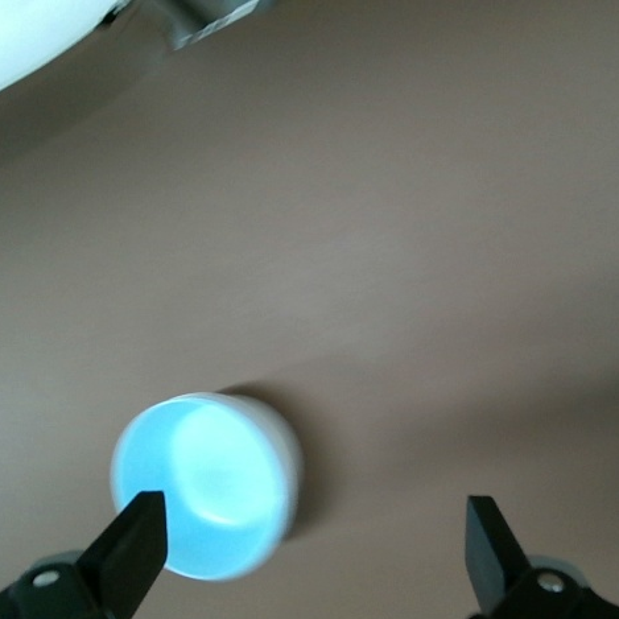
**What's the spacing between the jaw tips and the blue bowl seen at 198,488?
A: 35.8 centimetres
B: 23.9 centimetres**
B

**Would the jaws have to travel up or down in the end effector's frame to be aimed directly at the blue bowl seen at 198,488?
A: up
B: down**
B

